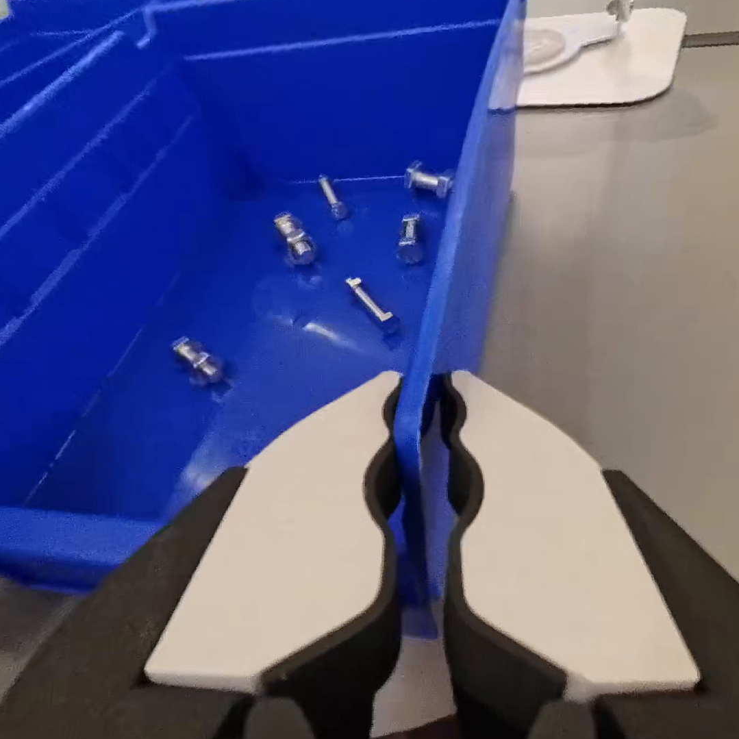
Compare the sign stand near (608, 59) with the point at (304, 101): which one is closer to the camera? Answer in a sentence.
Looking at the sign stand near (608, 59) and the point at (304, 101), the camera sits closer to the point at (304, 101).
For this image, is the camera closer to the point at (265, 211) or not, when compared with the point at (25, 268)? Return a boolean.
false
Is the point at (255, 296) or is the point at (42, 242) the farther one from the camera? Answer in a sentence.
Comparing the point at (42, 242) and the point at (255, 296), the more distant object is the point at (255, 296).
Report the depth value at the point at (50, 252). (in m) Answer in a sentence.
The distance between the camera and the point at (50, 252) comes out to 0.270 m.
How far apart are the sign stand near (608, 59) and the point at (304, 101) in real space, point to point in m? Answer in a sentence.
The sign stand near (608, 59) and the point at (304, 101) are 0.238 m apart.
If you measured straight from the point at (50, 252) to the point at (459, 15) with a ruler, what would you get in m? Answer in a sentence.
The direct distance between the point at (50, 252) and the point at (459, 15) works out to 0.228 m.
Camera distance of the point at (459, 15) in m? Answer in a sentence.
The distance from the camera to the point at (459, 15) is 0.293 m.
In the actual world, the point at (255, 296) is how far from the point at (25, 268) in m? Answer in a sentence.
Going straight from the point at (255, 296) to the point at (25, 268) covers 0.100 m.
